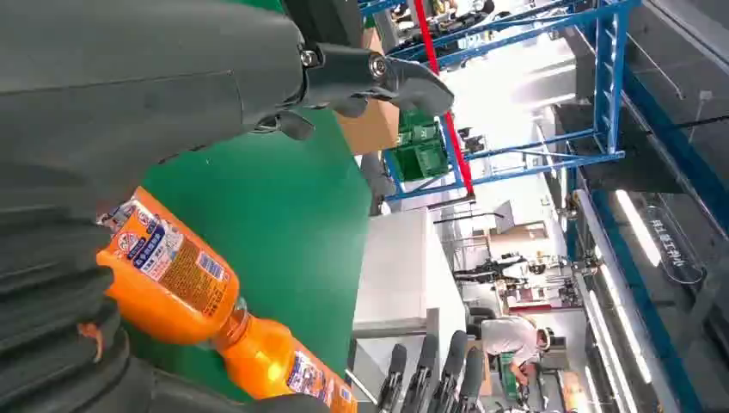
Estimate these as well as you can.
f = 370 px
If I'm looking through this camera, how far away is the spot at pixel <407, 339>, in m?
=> 1.35
